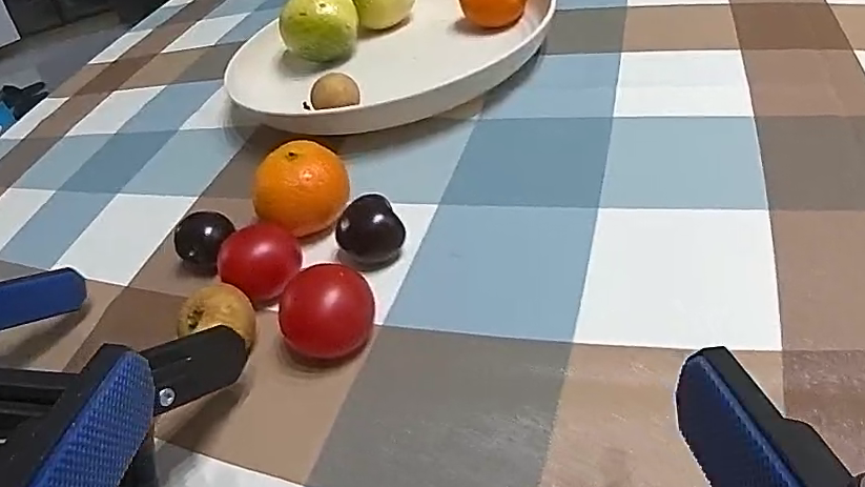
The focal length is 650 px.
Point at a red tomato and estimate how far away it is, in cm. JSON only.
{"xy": [323, 308], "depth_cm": 19.6}
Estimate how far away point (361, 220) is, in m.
0.236
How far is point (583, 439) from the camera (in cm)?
16.3
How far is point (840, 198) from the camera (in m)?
0.204
